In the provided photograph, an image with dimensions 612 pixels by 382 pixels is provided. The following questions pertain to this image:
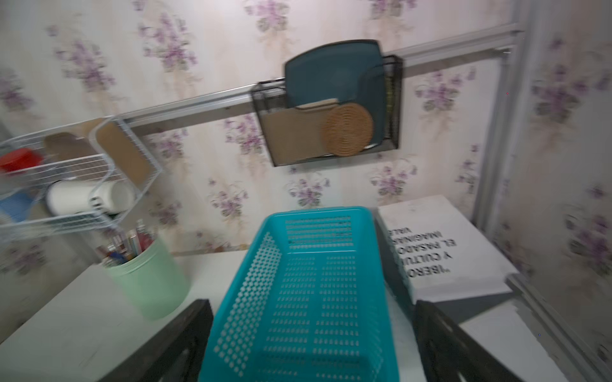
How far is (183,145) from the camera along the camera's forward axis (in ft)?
1.842

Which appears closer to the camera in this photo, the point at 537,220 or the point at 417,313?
the point at 417,313

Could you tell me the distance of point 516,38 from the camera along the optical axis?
0.381 metres

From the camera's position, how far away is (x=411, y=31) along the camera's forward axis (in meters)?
0.414

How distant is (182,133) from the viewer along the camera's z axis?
54.7 cm

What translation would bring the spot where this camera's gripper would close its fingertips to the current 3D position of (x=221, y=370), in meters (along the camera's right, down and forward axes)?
(-0.125, 0.190, 0.210)

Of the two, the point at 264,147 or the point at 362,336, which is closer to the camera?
the point at 362,336

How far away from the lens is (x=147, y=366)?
66mm

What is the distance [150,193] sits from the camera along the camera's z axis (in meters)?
0.630

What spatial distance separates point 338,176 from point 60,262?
89.2 centimetres

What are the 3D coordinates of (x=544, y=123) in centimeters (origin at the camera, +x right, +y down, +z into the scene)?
(42.4, -11.0, 38.3)

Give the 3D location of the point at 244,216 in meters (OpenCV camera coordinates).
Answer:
(-0.188, 0.073, 0.636)

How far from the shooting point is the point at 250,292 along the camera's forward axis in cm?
40.9

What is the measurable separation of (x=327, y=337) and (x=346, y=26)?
0.546m

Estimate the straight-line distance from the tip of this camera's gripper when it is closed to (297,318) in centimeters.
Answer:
37.2

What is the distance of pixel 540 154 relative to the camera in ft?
1.305

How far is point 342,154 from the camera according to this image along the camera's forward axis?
17.22 inches

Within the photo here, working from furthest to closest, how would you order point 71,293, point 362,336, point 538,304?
point 71,293
point 538,304
point 362,336

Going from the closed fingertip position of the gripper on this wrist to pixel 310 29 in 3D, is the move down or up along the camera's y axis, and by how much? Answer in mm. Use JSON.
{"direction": "up", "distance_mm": 350}

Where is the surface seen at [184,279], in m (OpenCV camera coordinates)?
(-0.306, 0.206, 0.529)

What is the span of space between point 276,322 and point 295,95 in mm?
407

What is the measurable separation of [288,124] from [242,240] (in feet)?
1.332

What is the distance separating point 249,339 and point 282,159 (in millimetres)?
316

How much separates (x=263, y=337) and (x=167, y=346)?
385 millimetres

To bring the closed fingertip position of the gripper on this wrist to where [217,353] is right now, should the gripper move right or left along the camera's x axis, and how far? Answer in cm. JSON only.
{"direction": "left", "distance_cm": 13.1}

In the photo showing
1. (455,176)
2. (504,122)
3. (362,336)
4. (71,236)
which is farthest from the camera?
(71,236)

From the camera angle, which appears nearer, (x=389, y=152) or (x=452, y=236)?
(x=452, y=236)
